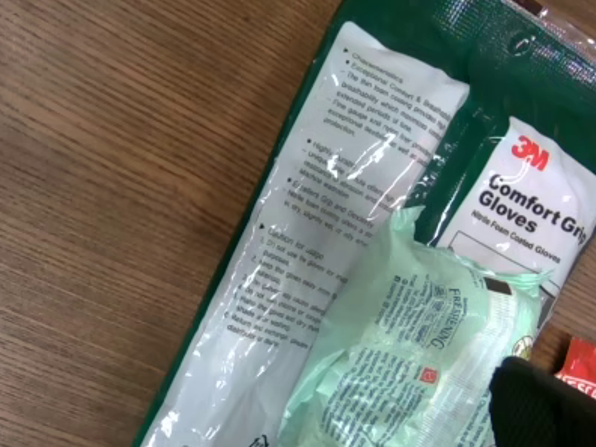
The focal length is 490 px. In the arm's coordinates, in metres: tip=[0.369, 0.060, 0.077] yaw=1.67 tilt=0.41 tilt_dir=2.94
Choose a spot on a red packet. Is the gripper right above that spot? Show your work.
Red packet: pixel (593, 363)
Spot straight below the gripper: (210, 292)
Error right in the picture ≈ 0.160 m
Error up in the picture ≈ -0.033 m
Picture right, in the arm's axes = (cos(yaw), sin(yaw)) = (cos(1.67), sin(1.67)) = (-0.099, 0.995)
Picture up, in the arm's axes = (-sin(yaw), cos(yaw)) = (-0.995, -0.099)
Move = error right × picture right + error up × picture up = 0.160 × (-0.099, 0.995) + (-0.033) × (-0.995, -0.099) = (0.017, 0.162) m
Goal = tip + move = (0.369, 0.060) + (0.017, 0.162) = (0.386, 0.222) m
Distance to move = √(0.017² + 0.162²) = 0.163 m
Lined up (within 0.02 m)? 0.163 ≥ 0.02, so no
